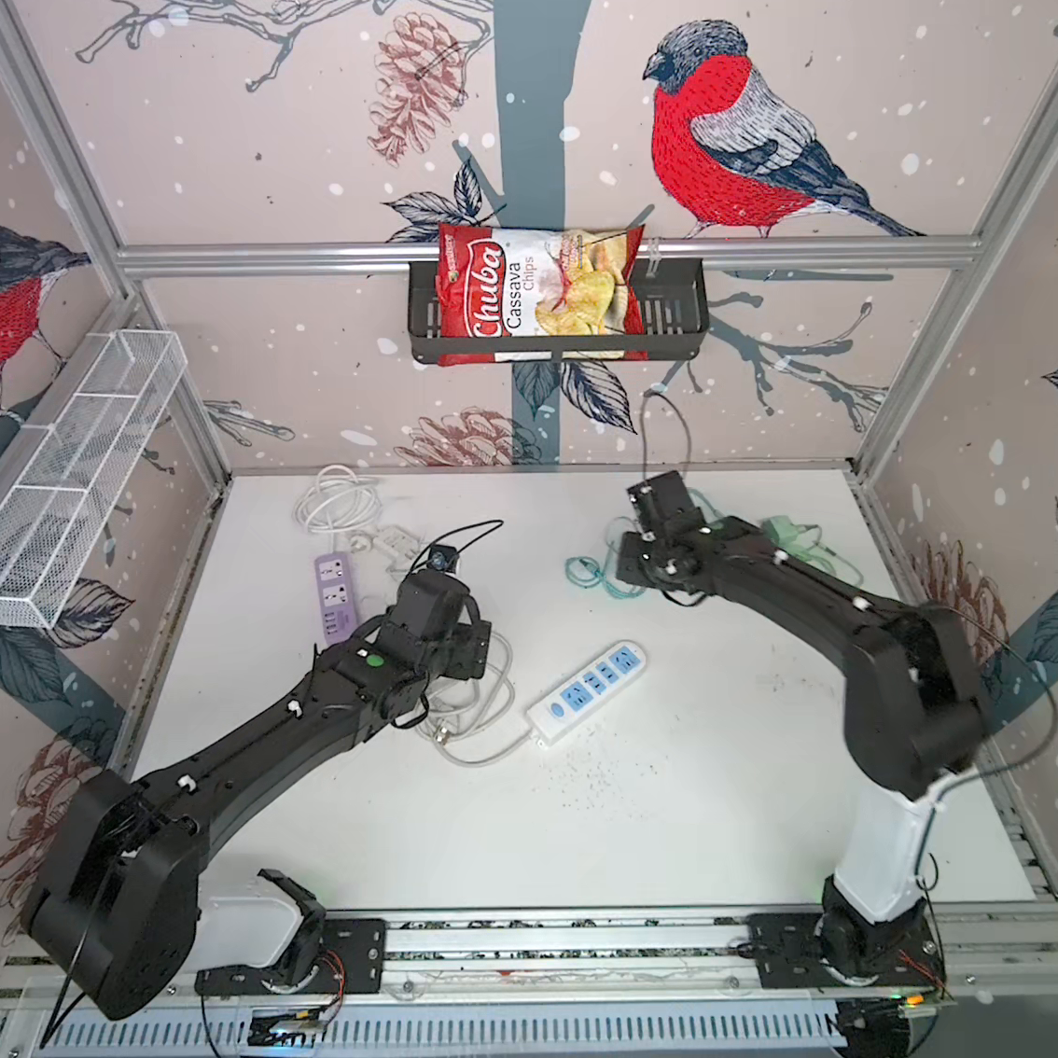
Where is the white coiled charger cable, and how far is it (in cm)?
(349, 502), 119.5 cm
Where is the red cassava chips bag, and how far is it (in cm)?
(492, 280), 90.9 cm
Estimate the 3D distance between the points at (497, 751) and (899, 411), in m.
0.90
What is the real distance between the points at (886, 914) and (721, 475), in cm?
78.8
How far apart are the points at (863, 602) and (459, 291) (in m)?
0.63
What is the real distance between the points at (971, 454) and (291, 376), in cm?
106.2
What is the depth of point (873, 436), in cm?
124.1
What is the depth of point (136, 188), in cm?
91.3
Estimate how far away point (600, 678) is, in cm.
94.4
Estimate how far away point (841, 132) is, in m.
0.88
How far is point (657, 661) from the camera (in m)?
0.98
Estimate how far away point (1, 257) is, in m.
0.78
